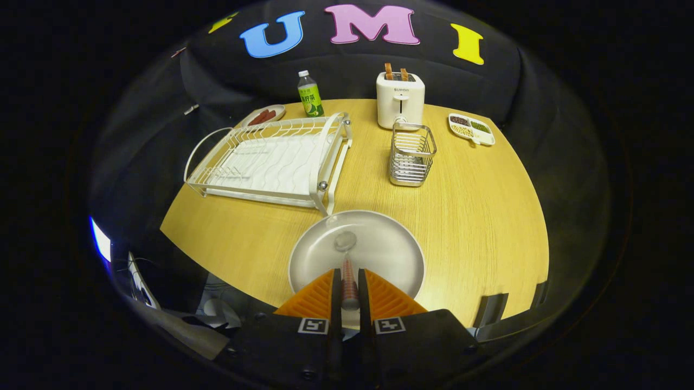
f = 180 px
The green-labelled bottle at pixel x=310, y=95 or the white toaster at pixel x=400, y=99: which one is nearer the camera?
Going with the white toaster.
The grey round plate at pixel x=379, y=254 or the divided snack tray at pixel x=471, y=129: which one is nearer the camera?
Going with the grey round plate.
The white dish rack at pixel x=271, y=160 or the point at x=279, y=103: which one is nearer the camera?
Going with the white dish rack at pixel x=271, y=160.
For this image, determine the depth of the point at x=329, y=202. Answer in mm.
Roughly 309 millimeters from the viewpoint.
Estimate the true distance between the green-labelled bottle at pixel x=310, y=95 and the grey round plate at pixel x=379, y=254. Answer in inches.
The distance is about 20.1 inches.
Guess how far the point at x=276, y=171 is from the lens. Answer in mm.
Somewhere near 378 millimeters.
